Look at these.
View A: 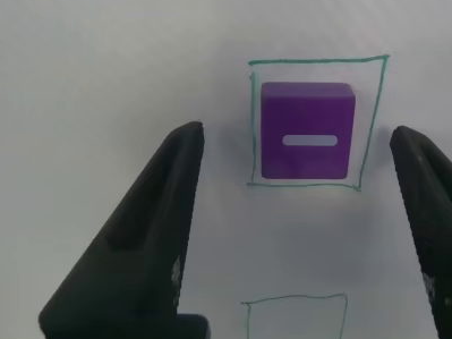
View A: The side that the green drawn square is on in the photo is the right.
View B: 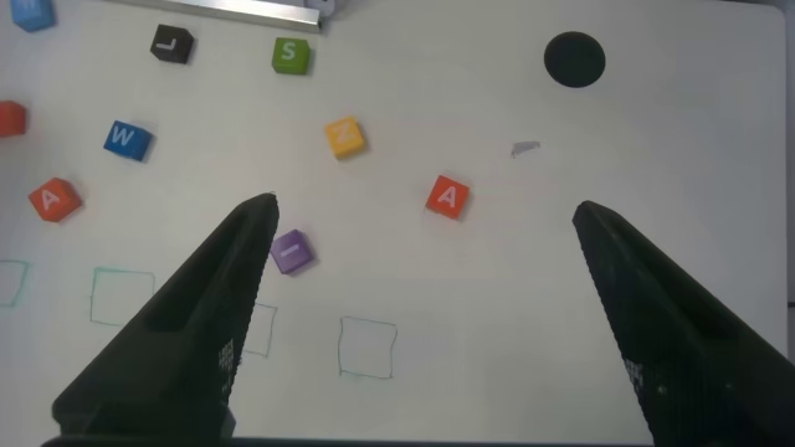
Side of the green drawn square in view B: left.
